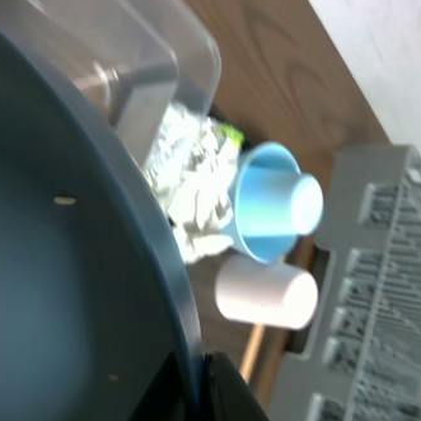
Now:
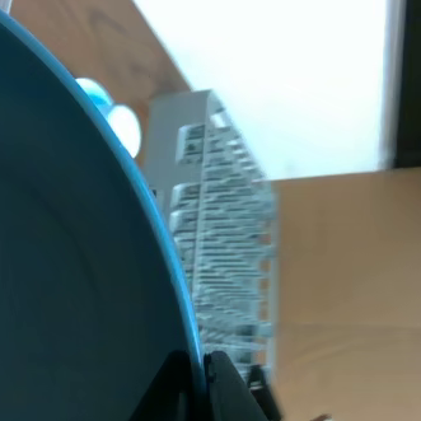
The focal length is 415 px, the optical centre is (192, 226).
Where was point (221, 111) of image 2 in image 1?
[420, 167]
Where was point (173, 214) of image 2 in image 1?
[346, 281]
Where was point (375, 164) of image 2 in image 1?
out of view
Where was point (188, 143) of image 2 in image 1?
[376, 201]
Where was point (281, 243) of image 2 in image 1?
out of view
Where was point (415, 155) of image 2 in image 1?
out of view
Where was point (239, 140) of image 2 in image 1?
out of view
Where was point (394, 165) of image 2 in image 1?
out of view
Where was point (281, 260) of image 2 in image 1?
out of view
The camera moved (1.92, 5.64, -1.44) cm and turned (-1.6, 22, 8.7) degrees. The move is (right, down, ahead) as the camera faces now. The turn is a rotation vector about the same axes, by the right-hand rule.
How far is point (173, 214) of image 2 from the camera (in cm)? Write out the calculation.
Same point in image 1: (346, 281)
Lens distortion: small
With the camera's turn undone = (346, 281) rotated by (1.6, -22, -8.7) degrees = (186, 255)
Shift in y = 255 - 214 = 41 px
Pixels from centre = 255 - 226 = 29 px
Depth = (focal length × move down - pixels from centre × move ahead) / shift = (415 × 5.64 - 29 × (-1.44)) / 41 = (2340.6 - (-41.76)) / 41 = 2382.36 / 41 = 58.1 cm
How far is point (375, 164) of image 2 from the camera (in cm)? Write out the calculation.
Same point in image 1: out of view, so can't triangulate
Depth by eye ≈ 114.2 cm
